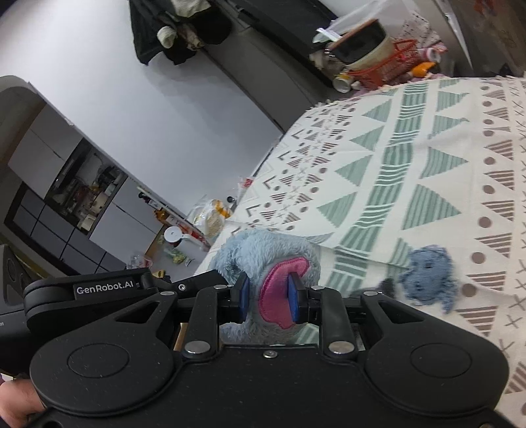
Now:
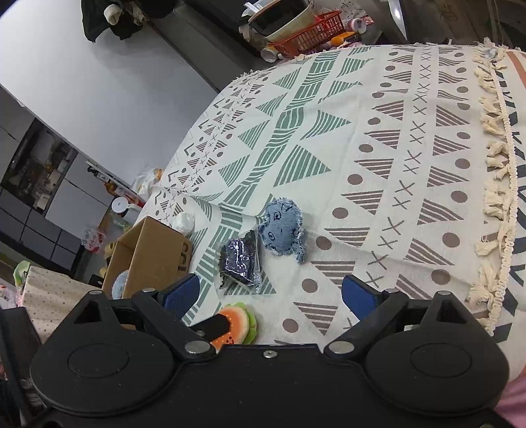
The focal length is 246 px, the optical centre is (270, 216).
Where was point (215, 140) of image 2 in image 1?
[304, 174]
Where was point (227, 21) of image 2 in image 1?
[300, 48]
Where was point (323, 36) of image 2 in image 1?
[404, 66]
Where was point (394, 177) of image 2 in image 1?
[518, 219]
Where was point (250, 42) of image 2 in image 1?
[321, 71]
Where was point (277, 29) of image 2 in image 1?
[360, 57]
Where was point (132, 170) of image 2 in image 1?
[189, 200]
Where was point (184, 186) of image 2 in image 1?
[272, 223]
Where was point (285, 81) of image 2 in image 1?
[376, 113]
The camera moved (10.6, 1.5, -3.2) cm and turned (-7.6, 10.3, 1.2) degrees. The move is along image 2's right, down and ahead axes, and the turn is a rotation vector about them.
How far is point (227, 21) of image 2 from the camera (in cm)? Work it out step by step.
Match in image 1: (300, 48)
Lens distortion: too large to triangulate
Depth by eye ≈ 58.4 cm
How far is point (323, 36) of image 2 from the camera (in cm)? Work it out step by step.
Match in image 1: (404, 66)
Lens distortion: too large to triangulate
Depth by eye ≈ 48.3 cm
